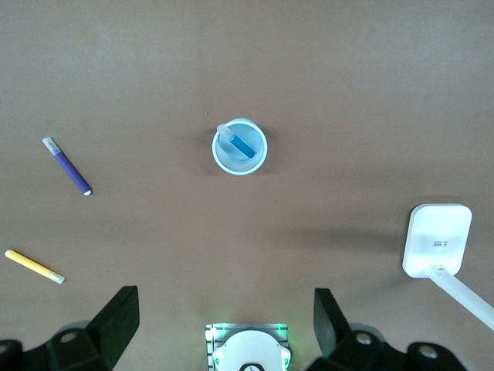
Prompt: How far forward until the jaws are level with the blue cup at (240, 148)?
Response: Approximately 15.3 in.

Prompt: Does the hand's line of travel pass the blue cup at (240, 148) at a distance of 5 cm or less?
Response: No.

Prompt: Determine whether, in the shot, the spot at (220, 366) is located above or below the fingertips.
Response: Below.

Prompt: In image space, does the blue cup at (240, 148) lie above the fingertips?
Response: Yes.

